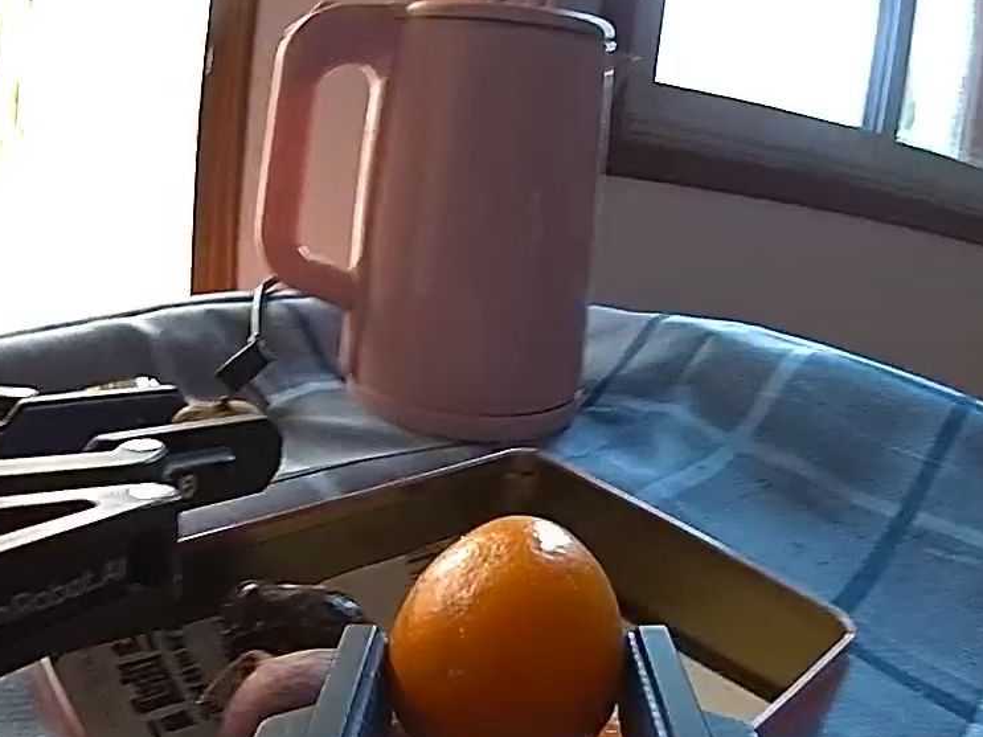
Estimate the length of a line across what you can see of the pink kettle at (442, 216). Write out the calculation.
Physical size: about 17.9 cm
Edges: (260, 198), (591, 232)
Apparent size = sqrt((591 - 260)^2 + (232 - 198)^2) = 333 px
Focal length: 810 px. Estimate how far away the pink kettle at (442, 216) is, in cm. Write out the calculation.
Distance = focal length * physical size / apparent size = 810 * 17.9 / 333 = 43.5 cm
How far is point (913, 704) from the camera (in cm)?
25.7
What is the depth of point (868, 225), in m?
1.313
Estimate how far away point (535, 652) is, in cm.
10.4
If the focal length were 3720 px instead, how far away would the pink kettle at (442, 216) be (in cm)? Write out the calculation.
Distance = focal length * physical size / apparent size = 3720 * 17.9 / 333 = 200.0 cm
